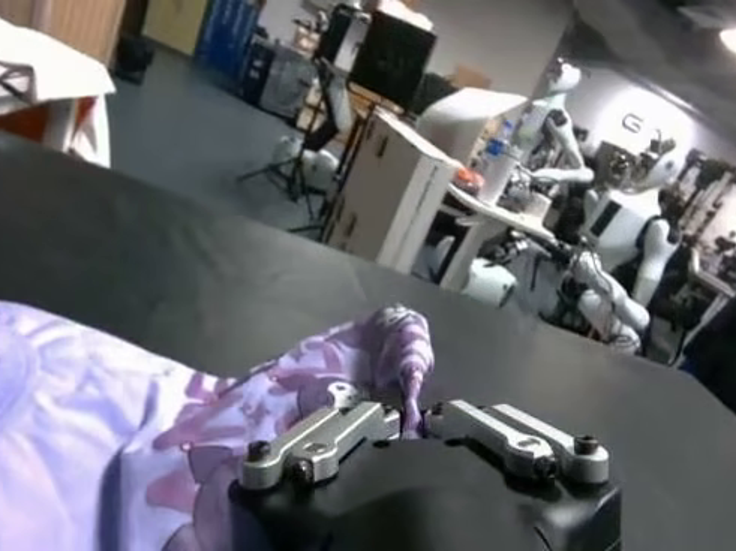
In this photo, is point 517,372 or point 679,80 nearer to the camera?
point 517,372

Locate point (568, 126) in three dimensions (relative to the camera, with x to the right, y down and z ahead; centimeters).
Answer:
(114.6, -84.8, 275.6)

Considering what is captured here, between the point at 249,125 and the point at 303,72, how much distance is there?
4.111ft

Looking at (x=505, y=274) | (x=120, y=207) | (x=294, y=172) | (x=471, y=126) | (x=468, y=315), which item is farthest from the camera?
(x=294, y=172)

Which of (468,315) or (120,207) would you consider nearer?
(120,207)

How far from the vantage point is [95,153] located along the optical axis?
1109mm

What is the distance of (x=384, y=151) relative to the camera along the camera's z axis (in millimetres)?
1639

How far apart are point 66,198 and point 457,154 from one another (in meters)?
2.33

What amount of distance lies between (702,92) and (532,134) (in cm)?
401.6

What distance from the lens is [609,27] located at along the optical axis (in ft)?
18.16

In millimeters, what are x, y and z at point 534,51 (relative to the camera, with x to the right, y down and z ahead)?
(1994, -2678, 5801)

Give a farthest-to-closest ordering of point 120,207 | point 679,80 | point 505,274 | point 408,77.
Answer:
point 679,80, point 505,274, point 408,77, point 120,207

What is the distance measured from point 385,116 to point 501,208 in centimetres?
60.1

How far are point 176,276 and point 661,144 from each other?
2.08 metres

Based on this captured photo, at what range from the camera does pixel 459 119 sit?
103.34 inches

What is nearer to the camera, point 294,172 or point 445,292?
point 445,292

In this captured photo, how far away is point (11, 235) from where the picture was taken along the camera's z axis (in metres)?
0.40

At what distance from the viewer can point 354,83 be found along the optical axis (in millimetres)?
2258

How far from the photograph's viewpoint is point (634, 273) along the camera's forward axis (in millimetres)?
2005

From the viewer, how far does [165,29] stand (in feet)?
20.58

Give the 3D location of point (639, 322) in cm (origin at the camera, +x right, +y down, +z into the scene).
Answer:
(107.1, 18.6, 189.2)

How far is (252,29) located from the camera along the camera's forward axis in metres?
6.17

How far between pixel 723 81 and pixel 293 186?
5.07 metres
